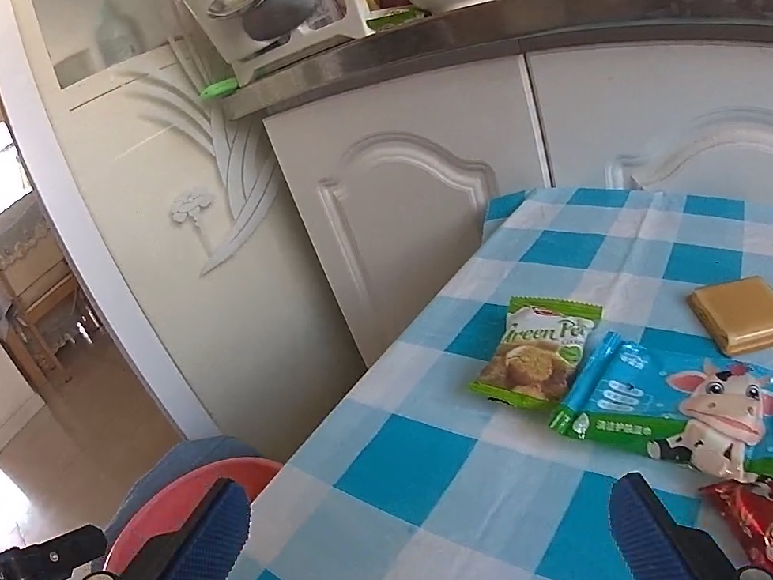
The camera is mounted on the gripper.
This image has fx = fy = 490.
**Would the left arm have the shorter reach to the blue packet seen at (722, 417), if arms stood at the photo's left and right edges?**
no

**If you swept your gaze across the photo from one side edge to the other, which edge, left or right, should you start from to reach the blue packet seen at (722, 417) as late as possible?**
left

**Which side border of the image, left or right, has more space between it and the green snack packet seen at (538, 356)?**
left

